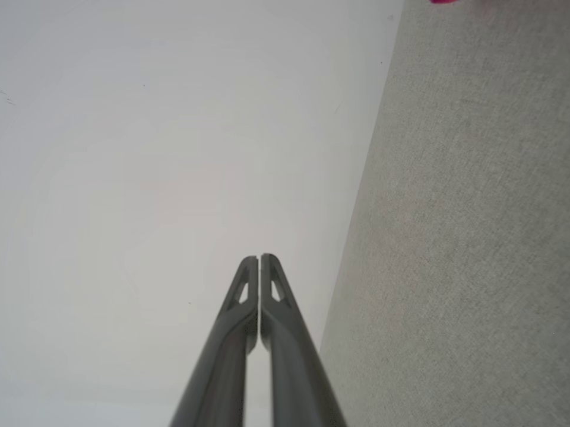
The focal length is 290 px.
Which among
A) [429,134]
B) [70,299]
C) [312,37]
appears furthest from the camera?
[70,299]

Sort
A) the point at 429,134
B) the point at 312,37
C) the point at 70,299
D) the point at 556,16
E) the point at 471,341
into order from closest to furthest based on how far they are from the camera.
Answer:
the point at 556,16 → the point at 471,341 → the point at 429,134 → the point at 312,37 → the point at 70,299

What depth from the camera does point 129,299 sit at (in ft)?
2.062

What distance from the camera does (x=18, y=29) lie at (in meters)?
0.407

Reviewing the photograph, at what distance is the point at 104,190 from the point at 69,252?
172 mm

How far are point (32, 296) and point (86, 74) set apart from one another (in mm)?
504

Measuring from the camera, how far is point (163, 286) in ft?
2.046

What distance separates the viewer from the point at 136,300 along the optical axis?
0.632 meters

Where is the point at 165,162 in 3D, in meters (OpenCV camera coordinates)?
(-0.220, -0.094, 0.522)

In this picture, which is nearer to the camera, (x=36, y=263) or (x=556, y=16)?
(x=556, y=16)

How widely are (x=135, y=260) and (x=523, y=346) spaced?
61.6 centimetres

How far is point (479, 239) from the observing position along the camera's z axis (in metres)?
0.193

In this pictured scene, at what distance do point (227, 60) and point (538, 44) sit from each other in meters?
0.436

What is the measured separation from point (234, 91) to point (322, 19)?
0.184 m

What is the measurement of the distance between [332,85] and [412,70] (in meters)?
0.254

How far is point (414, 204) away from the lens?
0.267 metres

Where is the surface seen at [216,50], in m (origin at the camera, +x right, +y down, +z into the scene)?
(-0.115, -0.274, 0.480)

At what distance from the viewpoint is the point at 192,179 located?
0.541m

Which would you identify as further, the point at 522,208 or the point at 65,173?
the point at 65,173

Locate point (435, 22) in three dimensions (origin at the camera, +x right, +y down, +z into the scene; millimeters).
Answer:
(125, -160, 254)

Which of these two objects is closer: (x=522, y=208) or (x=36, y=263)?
(x=522, y=208)

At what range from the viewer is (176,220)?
1.856 feet

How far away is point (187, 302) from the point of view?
64.3 centimetres
